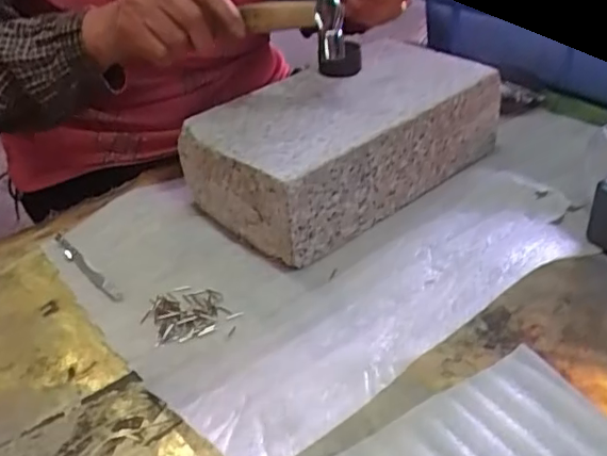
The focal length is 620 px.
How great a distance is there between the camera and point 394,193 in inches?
19.61

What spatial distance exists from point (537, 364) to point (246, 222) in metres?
0.229

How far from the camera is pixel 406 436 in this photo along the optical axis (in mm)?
335

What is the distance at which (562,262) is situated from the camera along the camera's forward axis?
0.433 metres

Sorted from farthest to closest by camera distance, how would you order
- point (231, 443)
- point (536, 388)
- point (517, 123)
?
1. point (517, 123)
2. point (536, 388)
3. point (231, 443)

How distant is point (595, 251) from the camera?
44.8 centimetres

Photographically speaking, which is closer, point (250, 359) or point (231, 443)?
point (231, 443)

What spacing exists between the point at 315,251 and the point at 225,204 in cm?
8.4

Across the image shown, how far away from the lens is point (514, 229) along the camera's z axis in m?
0.465

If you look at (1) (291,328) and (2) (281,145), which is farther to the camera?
(2) (281,145)

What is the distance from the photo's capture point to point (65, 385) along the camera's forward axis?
39.2 centimetres

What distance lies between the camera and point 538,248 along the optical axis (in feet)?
1.406

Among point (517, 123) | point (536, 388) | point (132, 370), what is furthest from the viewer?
point (517, 123)

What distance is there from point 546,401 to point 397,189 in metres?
0.205

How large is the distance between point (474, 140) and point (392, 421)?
0.290 metres

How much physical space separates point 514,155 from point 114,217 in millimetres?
358

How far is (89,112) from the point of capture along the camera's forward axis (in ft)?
2.269

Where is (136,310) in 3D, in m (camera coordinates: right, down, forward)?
(-0.117, 0.058, 0.437)

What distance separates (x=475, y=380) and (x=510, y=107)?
1.144 feet

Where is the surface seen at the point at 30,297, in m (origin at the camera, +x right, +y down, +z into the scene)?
(-0.203, 0.052, 0.463)

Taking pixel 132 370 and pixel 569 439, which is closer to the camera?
pixel 569 439

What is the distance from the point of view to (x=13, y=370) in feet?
1.323

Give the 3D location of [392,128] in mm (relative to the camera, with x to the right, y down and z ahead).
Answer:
(66, -74, 462)
